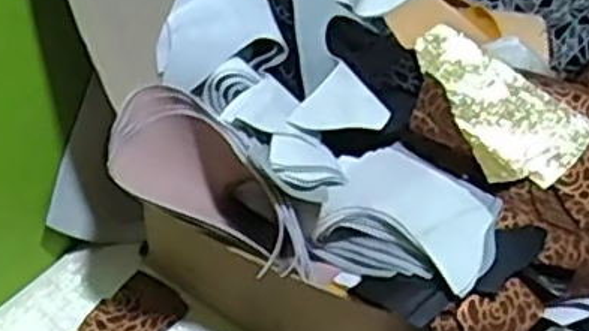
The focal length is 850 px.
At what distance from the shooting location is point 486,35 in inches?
22.45

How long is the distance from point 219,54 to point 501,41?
0.189 metres

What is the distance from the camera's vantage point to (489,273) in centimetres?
48.7

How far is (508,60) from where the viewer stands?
557 millimetres

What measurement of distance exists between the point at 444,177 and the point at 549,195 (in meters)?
0.066

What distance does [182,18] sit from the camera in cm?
54.5

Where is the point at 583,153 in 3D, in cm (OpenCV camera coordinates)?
(18.6, -0.8, 53.8)

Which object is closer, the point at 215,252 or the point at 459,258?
the point at 459,258

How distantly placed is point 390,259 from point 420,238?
3.1 cm

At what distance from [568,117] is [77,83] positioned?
1.029ft

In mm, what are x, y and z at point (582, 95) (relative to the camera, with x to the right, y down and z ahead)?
(186, -45, 540)

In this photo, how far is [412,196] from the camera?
1.713 ft

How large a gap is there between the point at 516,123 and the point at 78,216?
1.031 ft

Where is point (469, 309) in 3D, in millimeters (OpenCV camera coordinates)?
(101, 83, 485)

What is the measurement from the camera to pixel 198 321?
24.12 inches

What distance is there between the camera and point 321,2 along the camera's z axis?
642 millimetres

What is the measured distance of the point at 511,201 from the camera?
0.529 metres

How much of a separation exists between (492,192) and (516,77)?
79 mm

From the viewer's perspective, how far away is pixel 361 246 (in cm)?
53.3
